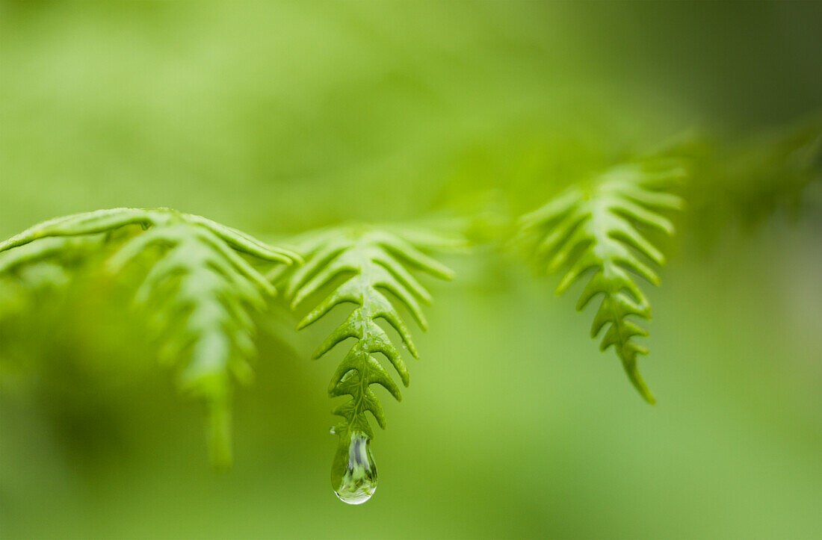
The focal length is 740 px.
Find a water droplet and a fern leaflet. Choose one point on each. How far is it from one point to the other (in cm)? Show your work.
Water droplet: pixel (353, 469), depth ≈ 6.5 cm
Fern leaflet: pixel (371, 304), depth ≈ 6.2 cm
Gap across the image ≈ 1.5 cm
Depth gap = 6.5 - 6.2 = 0.3 cm
Straight-line distance = √(gap across the image² + depth gap²) = √(1.5² + 0.3²) = 1.5 cm
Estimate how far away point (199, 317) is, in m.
0.056
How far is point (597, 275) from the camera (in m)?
0.066
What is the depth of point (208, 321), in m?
0.056
